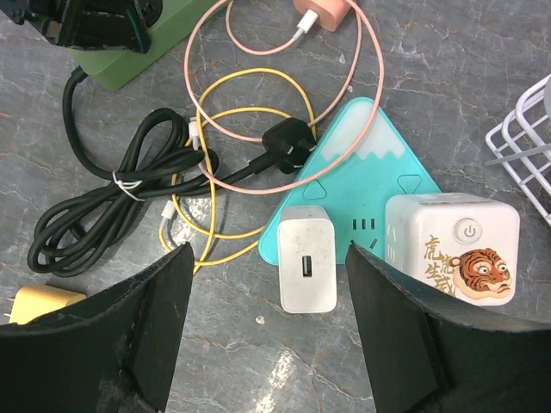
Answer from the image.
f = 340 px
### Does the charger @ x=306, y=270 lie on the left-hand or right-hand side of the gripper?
right

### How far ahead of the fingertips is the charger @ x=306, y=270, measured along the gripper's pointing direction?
1.3 centimeters

